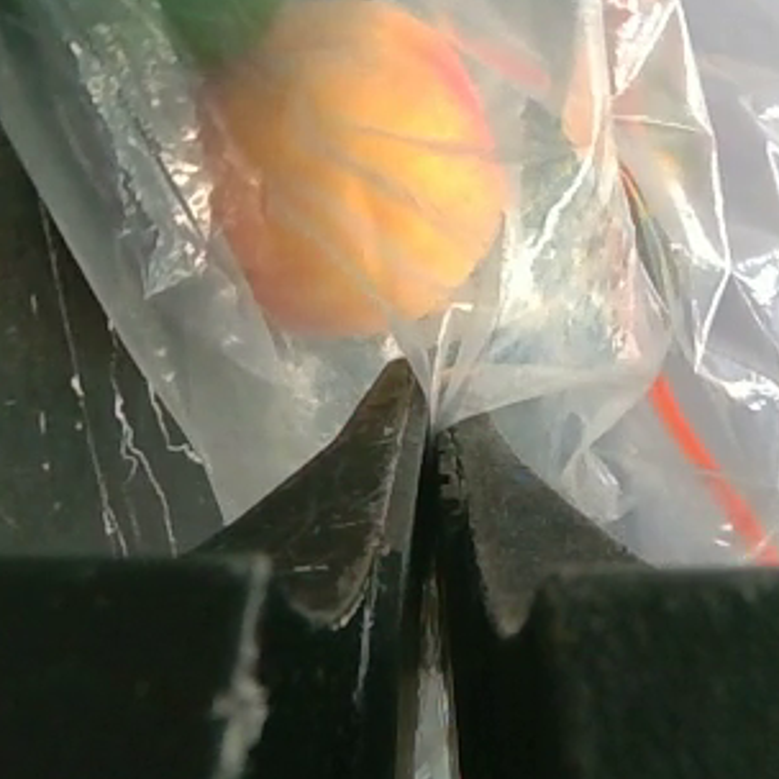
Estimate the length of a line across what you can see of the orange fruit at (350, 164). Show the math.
Real span ≈ 5.1 cm
Edges: (214, 213), (485, 117)
Apparent span = √((485 − 214)² + (213 − 117)²) = 288 px
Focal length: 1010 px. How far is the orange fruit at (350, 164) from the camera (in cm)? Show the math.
Depth = focal length × real span / apparent span = 1010 × 5.1 / 288 = 17.9 cm
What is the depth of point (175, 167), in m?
0.18
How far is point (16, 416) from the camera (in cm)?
18.7
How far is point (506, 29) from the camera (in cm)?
18.1
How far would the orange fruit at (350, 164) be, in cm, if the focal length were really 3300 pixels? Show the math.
Depth = focal length × real span / apparent span = 3300 × 5.1 / 288 = 58.4 cm
